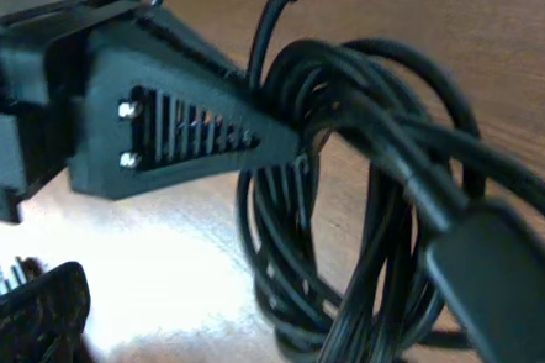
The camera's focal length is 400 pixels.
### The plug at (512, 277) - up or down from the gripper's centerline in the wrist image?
up

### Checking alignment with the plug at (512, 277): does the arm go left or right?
right

